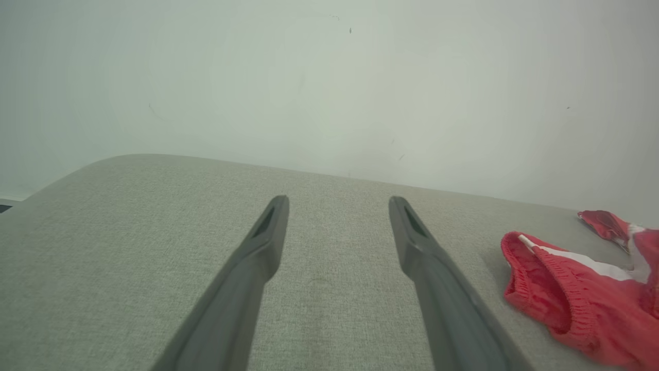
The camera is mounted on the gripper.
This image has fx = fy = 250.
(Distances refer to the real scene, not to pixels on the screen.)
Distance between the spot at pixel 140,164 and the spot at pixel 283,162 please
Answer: 286 millimeters
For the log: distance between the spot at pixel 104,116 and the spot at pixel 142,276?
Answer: 517 millimeters
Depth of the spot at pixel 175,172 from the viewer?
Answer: 368 millimeters
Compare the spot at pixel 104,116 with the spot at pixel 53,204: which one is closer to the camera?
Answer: the spot at pixel 53,204
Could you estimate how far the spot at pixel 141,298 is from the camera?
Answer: 191 millimeters
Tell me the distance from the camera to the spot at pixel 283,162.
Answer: 603 millimeters
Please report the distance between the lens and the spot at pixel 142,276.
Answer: 207 millimeters
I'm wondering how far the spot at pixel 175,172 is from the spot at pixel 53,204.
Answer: 137 millimeters
